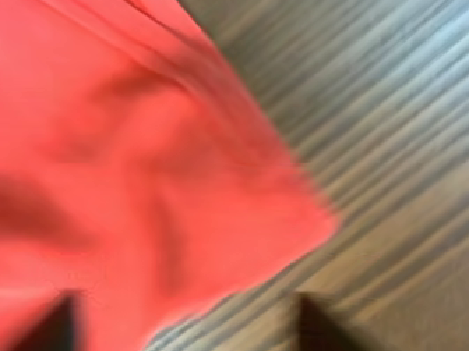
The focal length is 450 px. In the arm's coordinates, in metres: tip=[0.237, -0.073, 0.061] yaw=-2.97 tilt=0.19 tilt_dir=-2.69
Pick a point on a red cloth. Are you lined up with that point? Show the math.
Red cloth: pixel (20, 151)
Where the gripper would land: (160, 167)
Gap right in the picture ~ -0.048 m
Gap up in the picture ~ 0.009 m
Picture right, in the arm's axes = (cos(yaw), sin(yaw)) = (cos(-2.97), sin(-2.97)) = (-0.985, -0.171)
Picture up, in the arm's axes = (-sin(yaw), cos(yaw)) = (0.171, -0.985)
Move = gap right * picture right + gap up * picture up = -0.048 * (-0.985, -0.171) + 0.009 * (0.171, -0.985) = (0.049, -0.001) m
Target = tip + move = (0.237, -0.073) + (0.049, -0.001) = (0.286, -0.074) m
Distance to move = sqrt(0.049**2 + (-0.001)**2) = 0.049 m
Lined up (within 0.02 m)? 0.049 >= 0.02, so no
